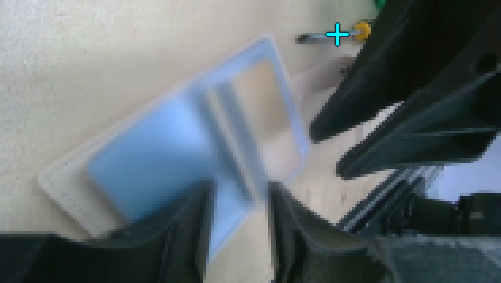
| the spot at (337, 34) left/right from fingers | right: 85 mm |
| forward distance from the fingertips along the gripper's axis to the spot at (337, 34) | 149 mm |
